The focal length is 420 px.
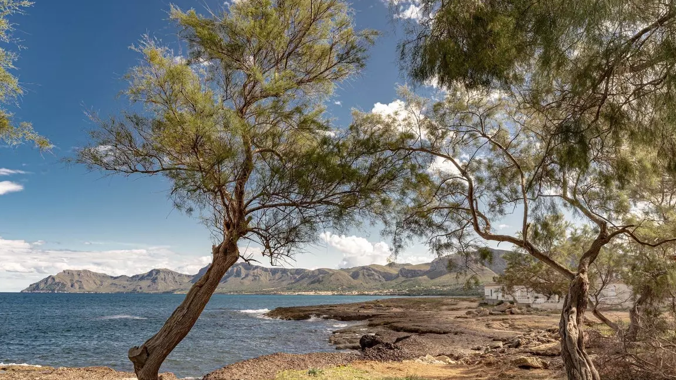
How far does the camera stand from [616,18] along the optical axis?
11.9 ft

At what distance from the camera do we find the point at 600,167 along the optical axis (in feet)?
22.2

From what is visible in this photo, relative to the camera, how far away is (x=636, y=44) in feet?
12.6

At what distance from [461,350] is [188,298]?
1401 cm

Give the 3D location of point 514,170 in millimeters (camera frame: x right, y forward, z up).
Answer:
(3720, 8732, 409)

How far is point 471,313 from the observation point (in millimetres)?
35849

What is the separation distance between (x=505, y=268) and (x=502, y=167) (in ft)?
18.0

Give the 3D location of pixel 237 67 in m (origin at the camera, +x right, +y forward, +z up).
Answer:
(-1.71, 7.19, 2.09)

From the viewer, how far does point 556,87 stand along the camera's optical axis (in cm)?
531

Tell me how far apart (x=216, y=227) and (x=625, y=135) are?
20.4 feet

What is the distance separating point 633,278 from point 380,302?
173ft

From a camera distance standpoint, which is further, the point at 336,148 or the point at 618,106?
the point at 336,148

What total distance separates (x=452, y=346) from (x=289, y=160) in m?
15.9

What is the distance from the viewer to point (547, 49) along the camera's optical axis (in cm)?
420

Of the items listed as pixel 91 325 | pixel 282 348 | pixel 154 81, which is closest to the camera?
pixel 154 81

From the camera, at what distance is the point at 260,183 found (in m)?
6.72

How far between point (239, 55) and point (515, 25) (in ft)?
14.6

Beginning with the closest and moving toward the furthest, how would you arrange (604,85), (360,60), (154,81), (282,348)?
(604,85)
(154,81)
(360,60)
(282,348)

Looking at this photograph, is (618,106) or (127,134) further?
(127,134)

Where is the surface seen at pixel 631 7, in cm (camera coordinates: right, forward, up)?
(257, 362, 160)

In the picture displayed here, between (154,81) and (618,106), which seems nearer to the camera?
(618,106)

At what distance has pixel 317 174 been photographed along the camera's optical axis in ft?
21.2

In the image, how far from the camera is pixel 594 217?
7515 millimetres
